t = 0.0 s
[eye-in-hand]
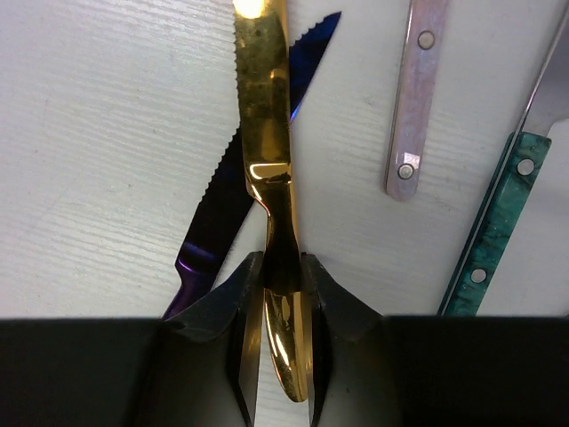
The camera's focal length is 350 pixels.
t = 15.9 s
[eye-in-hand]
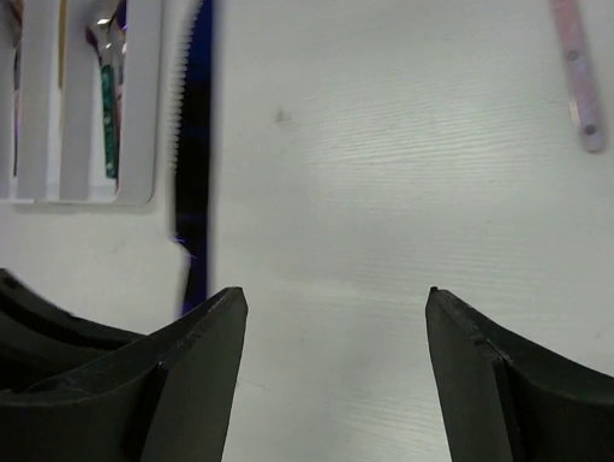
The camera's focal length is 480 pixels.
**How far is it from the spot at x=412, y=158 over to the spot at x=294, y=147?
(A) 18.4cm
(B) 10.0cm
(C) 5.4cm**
B

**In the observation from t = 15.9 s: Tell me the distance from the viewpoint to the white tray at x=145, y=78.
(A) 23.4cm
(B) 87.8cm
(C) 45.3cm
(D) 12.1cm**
C

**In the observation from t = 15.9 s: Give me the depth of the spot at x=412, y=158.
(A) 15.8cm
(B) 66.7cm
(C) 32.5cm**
C

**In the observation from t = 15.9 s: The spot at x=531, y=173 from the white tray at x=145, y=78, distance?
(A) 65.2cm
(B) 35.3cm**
B

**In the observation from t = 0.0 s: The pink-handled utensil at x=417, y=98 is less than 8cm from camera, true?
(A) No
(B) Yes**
A

